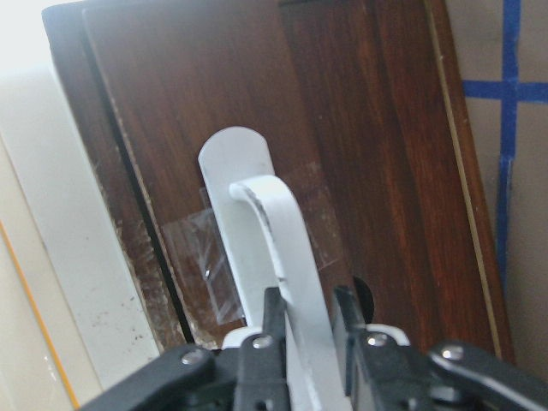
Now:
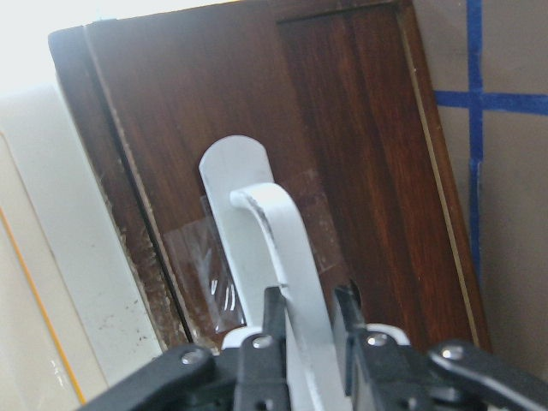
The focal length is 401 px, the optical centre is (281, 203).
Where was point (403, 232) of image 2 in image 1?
[423, 233]
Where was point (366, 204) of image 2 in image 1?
[384, 201]
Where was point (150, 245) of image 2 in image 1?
[147, 239]
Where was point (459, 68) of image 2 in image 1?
[491, 55]
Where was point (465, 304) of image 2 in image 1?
[487, 311]
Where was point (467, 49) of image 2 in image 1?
[501, 33]
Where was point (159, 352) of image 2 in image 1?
[156, 352]
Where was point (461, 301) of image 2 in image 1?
[483, 308]
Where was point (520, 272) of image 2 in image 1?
out of view
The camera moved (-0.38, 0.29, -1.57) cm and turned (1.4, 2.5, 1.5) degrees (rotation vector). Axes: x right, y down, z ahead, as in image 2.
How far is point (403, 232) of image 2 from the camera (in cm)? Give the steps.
In image 1: (423, 233)
Lens distortion: small
With the camera's turn undone = (423, 233) rotated by (-1.4, -2.5, -1.5) degrees = (405, 239)
Parallax in y = 239 - 232 = 7 px, too small to triangulate
Estimated depth ≈ 25.6 cm
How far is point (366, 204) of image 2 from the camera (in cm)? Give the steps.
In image 1: (384, 201)
Lens distortion: small
With the camera's turn undone = (384, 201) rotated by (-1.4, -2.5, -1.5) degrees = (366, 208)
Parallax in y = 208 - 204 = 4 px, too small to triangulate
Estimated depth ≈ 24.8 cm
